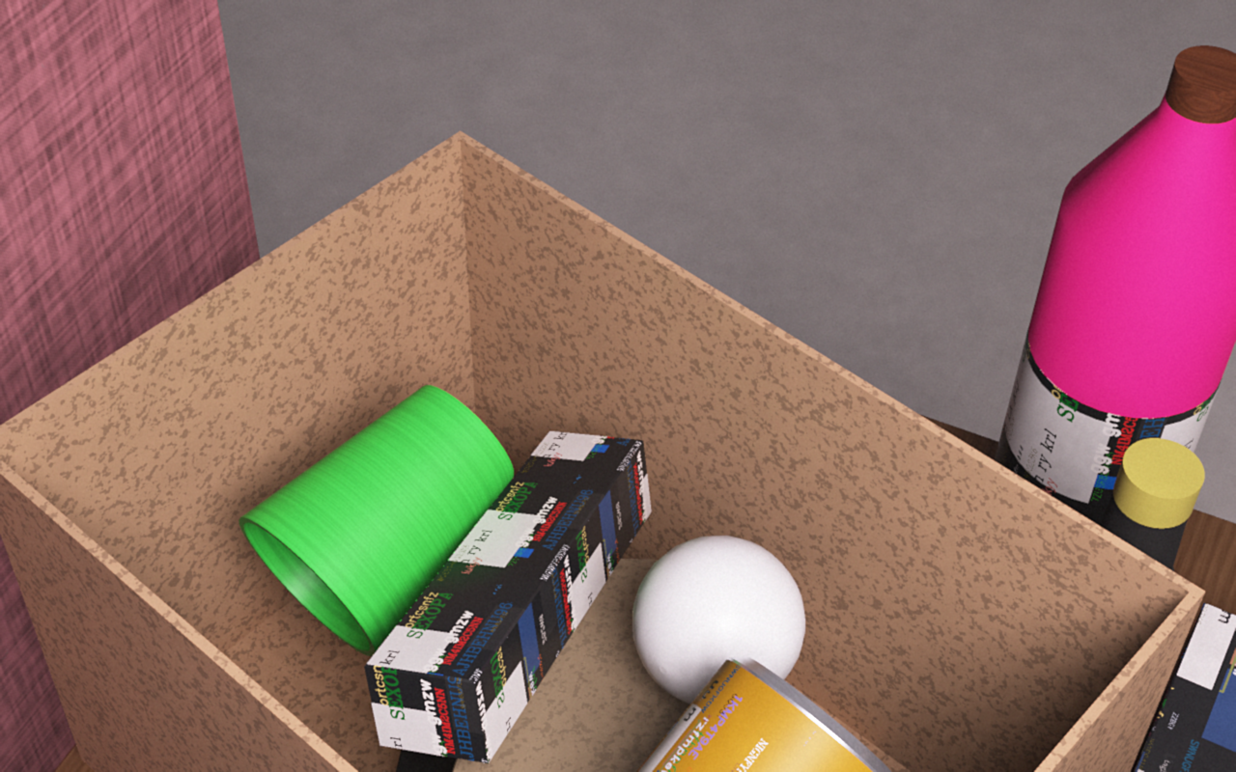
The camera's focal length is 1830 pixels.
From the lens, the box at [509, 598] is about 70.9cm away.
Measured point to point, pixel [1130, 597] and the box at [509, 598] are 23.4cm apart.
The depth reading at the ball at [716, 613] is 67.5cm.
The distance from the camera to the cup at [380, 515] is 73.8cm.
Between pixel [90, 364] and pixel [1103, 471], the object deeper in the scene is pixel [90, 364].
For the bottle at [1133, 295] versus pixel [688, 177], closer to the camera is the bottle at [1133, 295].
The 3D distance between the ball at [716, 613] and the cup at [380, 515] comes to 14.9cm.
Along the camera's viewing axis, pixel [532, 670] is 71.3cm out.
